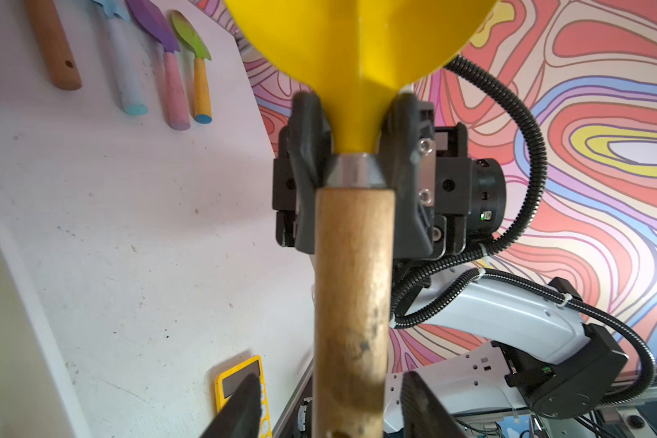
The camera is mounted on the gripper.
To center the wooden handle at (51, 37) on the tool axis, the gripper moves 0.264 m to the left and 0.124 m up.
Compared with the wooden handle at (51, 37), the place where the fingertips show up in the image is lower.
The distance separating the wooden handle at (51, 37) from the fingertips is 0.384 m.
